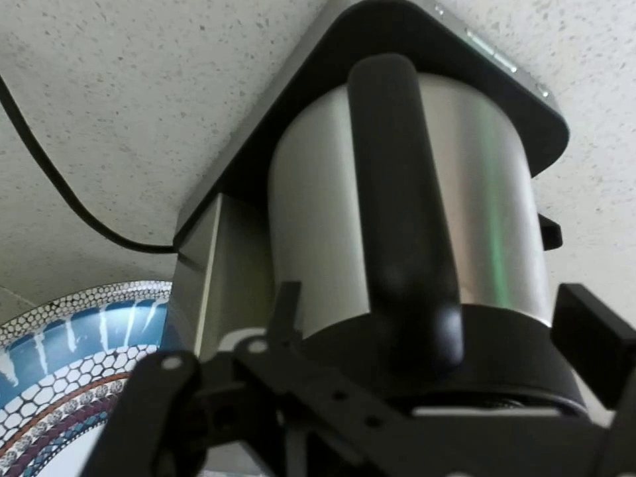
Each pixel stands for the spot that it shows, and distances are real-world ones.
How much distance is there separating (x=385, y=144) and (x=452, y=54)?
0.11 meters

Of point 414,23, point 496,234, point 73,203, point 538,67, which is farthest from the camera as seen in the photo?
point 73,203

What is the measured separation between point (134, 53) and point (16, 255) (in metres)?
0.26

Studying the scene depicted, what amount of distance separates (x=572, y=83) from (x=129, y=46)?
0.27 metres

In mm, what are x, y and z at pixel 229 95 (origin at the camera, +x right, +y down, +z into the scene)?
(-56, -91, 312)

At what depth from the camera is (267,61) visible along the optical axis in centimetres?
29.3

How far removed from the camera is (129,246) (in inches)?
15.04

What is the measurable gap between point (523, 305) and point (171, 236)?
0.32m

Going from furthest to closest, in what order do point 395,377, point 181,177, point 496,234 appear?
point 181,177 → point 496,234 → point 395,377

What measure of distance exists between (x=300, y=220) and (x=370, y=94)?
76 millimetres

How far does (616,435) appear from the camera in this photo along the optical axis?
7.7 cm

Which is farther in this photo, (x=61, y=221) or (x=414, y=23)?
(x=61, y=221)

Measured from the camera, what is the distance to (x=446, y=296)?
14.8 cm

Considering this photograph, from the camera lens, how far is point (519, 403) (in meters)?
0.16

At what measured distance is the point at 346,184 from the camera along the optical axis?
0.23 m

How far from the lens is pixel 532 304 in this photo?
0.20 meters

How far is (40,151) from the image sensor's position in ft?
0.99

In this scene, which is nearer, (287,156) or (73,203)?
(287,156)

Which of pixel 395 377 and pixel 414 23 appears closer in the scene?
pixel 395 377

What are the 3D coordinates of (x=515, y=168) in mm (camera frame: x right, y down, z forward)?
(101, -36, 247)

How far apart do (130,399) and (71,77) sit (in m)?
0.27

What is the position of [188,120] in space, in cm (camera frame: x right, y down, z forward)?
(-8.6, -7.9, 32.8)

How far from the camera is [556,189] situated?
0.38 meters
